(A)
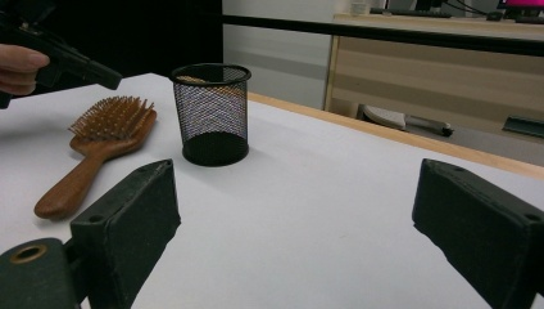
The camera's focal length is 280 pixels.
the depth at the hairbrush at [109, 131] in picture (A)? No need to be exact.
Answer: 34 centimetres
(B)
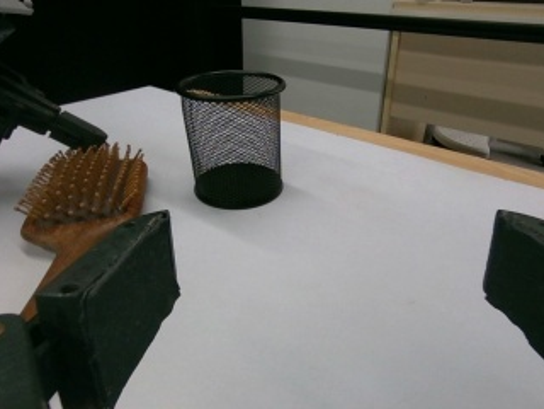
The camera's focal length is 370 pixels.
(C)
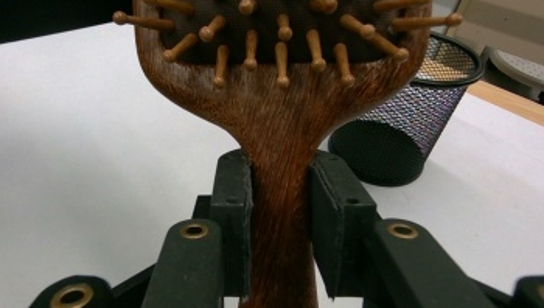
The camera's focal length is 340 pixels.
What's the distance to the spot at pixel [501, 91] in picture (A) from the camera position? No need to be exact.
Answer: 112 centimetres
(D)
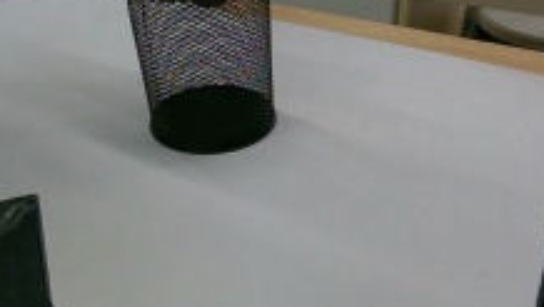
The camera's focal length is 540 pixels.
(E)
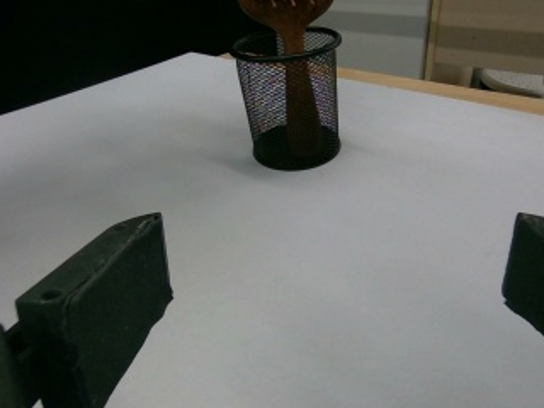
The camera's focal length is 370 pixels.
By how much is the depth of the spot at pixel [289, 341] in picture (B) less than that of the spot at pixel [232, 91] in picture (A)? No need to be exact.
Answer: 9 centimetres
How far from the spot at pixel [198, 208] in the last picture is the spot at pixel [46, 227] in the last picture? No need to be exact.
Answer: 12 centimetres
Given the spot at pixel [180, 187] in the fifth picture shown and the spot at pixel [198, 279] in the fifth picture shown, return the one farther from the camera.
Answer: the spot at pixel [180, 187] in the fifth picture shown
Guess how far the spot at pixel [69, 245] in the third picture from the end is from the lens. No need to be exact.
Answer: 21 centimetres
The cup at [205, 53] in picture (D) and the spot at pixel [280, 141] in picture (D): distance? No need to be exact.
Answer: 8 centimetres
